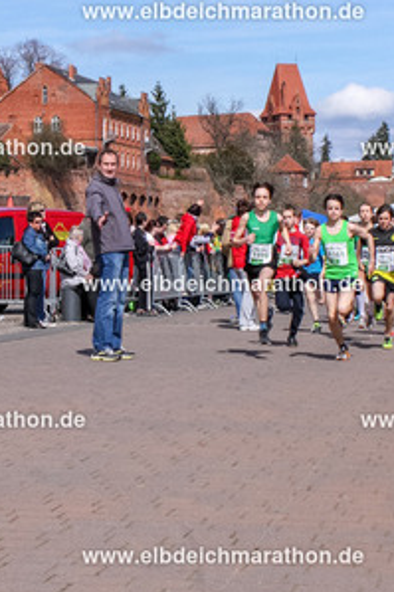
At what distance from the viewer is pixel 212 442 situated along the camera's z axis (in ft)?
33.8

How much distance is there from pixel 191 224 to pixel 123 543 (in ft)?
77.0

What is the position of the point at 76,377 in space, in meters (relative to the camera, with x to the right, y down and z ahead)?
(-1.21, 0.81, 15.08)

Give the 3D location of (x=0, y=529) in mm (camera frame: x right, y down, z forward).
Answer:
(-943, 1125, 7245)

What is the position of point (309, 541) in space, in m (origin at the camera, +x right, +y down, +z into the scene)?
(0.52, 1.13, 6.95)

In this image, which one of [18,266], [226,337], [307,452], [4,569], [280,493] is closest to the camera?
[4,569]

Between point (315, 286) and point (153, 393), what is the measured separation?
388 inches

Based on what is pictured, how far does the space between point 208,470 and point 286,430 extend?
1.99 meters

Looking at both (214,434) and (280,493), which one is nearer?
(280,493)

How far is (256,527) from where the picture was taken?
23.8 feet

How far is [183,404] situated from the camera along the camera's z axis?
12669mm

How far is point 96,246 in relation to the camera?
16730mm

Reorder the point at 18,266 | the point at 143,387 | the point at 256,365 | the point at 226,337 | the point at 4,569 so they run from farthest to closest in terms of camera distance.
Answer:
the point at 18,266, the point at 226,337, the point at 256,365, the point at 143,387, the point at 4,569

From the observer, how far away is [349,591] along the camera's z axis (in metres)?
5.99

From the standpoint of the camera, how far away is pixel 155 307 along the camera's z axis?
2944 cm

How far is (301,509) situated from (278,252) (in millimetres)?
12128

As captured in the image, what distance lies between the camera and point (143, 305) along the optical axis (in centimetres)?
2900

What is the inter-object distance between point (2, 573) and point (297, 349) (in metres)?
13.8

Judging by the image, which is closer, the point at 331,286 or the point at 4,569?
the point at 4,569

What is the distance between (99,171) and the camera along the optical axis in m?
16.9

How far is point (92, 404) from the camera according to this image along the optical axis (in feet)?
41.4

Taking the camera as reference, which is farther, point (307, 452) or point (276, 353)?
point (276, 353)

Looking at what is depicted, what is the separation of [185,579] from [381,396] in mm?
7544
